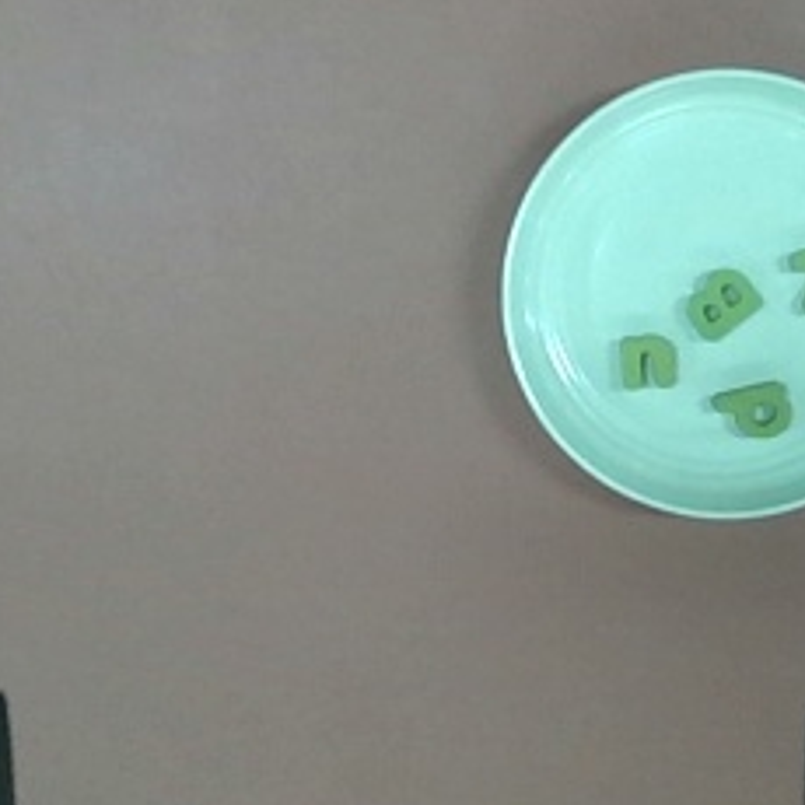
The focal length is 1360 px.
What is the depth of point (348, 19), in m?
0.625
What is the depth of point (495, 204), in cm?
62.7
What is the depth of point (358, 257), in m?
0.628
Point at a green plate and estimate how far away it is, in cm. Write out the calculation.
Pixel: (729, 250)
Endpoints: (728, 71), (728, 516)
Size in pixels = 516 - 71 = 445 px
Physical size ≈ 19.9 cm
Distance from the camera = focal length × physical size / size in pixels = 1360 × 19.9 / 445 = 60.8 cm
